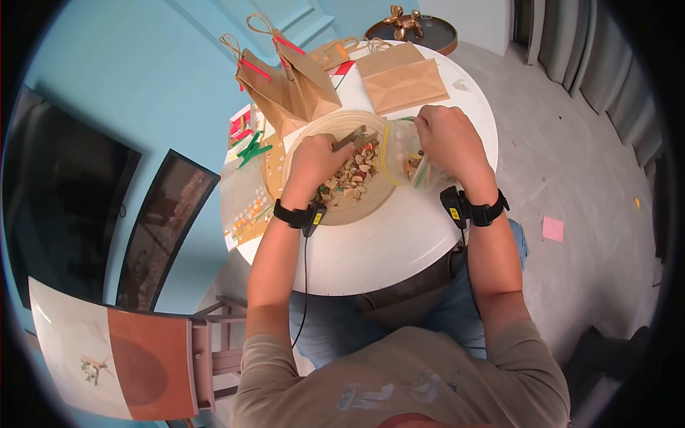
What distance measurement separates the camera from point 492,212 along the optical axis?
9.55 inches

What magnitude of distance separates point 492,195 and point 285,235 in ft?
1.104

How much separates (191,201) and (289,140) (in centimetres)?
80.5

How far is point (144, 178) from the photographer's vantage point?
0.761m

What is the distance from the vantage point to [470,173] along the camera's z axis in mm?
239

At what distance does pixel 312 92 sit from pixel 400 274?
1.715 feet

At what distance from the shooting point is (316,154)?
38.2 cm

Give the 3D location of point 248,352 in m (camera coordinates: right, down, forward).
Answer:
(-0.140, 0.235, 0.279)

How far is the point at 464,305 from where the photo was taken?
394 mm

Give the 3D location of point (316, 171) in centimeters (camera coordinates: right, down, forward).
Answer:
(-3.2, -6.5, 38.3)

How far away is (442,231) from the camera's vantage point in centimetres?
38.8

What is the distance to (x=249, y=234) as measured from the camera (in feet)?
1.942

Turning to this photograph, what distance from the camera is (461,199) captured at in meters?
0.286

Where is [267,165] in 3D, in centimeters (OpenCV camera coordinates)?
(-20.7, -13.3, 64.6)

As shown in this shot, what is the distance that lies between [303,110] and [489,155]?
528mm

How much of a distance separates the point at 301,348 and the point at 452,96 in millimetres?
798

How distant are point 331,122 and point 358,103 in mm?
117

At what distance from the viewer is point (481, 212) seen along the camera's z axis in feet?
0.825

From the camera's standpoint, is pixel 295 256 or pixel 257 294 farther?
pixel 295 256
